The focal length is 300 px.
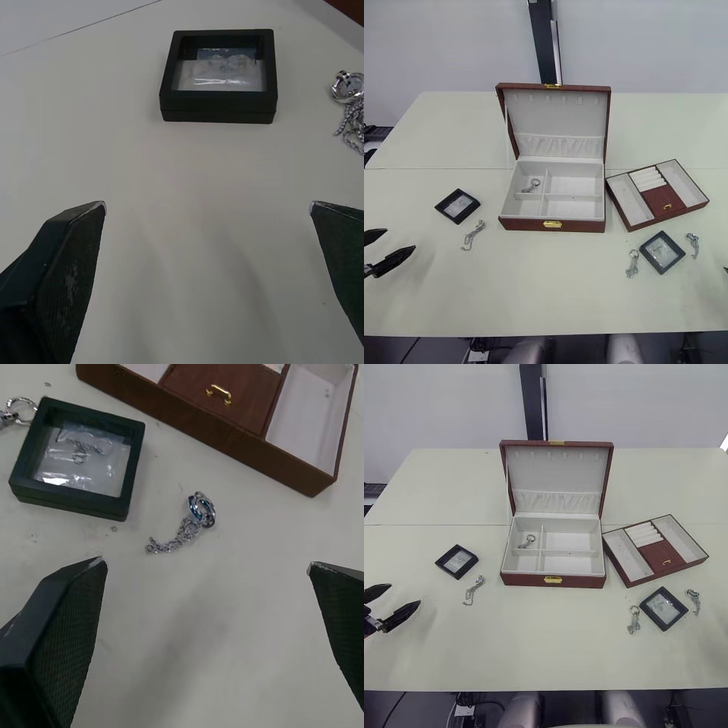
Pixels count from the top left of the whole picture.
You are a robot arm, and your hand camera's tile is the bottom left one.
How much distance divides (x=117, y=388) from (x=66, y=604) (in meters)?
0.20

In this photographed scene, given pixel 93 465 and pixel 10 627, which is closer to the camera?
pixel 10 627

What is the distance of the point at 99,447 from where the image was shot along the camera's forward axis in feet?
0.65

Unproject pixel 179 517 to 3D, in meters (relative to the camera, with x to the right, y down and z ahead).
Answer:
(-0.002, -0.019, 0.200)

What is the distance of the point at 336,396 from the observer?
28.4 cm

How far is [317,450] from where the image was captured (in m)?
0.25

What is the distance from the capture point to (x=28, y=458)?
0.17m

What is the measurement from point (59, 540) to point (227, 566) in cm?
10.5

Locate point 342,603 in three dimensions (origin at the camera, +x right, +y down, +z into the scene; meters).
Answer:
(0.045, 0.016, 0.082)

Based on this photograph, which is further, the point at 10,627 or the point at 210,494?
the point at 210,494

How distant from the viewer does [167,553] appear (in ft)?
0.62

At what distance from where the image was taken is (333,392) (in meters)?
0.29

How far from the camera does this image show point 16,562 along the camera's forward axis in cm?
16.5

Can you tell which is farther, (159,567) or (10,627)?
(159,567)

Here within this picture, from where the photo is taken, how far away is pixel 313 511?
9.24 inches

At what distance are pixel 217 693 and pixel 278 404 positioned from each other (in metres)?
0.25

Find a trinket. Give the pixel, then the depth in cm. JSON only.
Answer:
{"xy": [183, 523], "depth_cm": 19.9}

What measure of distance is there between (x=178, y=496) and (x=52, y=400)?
102 mm
